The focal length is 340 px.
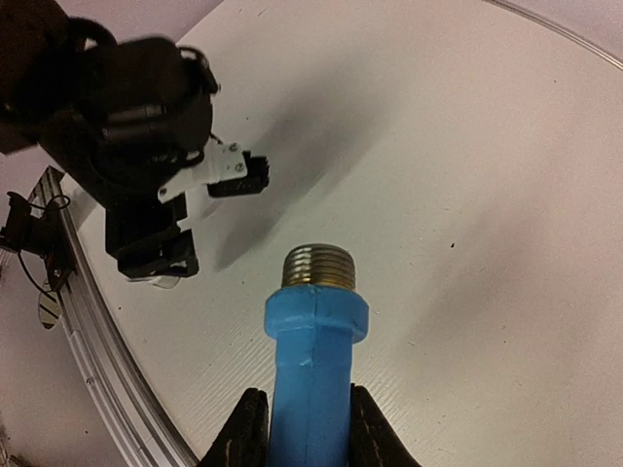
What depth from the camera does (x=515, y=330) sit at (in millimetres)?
244

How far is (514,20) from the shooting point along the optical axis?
0.339 m

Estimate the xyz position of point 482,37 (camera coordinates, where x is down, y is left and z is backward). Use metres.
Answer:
(-0.259, -0.234, -0.347)

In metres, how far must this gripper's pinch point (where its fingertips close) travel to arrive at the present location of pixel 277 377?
0.029

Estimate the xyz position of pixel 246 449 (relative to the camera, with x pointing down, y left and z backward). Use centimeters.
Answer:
(4.6, 1.2, -6.2)

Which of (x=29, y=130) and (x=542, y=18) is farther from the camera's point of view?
(x=542, y=18)

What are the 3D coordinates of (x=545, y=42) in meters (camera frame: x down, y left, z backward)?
(-0.253, -0.319, -0.313)

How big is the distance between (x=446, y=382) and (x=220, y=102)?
17.95 inches

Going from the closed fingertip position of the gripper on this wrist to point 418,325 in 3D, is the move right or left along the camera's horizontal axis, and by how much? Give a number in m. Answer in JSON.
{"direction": "right", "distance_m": 0.098}

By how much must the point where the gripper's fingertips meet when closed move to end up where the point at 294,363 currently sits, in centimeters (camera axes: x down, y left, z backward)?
(-2.2, 0.5, 2.2)

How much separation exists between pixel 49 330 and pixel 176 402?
309mm

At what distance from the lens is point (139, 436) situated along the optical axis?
1.047 feet

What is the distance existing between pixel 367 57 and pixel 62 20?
0.360 m

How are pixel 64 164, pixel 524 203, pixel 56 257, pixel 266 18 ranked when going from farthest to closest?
pixel 266 18, pixel 56 257, pixel 524 203, pixel 64 164

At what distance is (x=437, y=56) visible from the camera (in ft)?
1.180

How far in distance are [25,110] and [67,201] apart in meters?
0.510

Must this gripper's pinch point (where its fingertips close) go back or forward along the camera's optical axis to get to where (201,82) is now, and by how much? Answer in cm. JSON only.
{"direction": "forward", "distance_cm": 8.4}

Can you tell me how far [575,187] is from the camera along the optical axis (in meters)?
0.257

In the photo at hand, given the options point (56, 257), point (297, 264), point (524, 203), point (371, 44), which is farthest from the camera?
point (56, 257)

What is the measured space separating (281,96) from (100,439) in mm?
529

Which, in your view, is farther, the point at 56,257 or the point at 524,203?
the point at 56,257

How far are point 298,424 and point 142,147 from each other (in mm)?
165

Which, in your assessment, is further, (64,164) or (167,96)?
(64,164)

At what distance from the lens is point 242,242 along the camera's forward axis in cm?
36.5

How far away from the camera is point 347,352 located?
75 mm

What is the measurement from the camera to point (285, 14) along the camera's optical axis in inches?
19.32

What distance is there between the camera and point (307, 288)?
0.077 metres
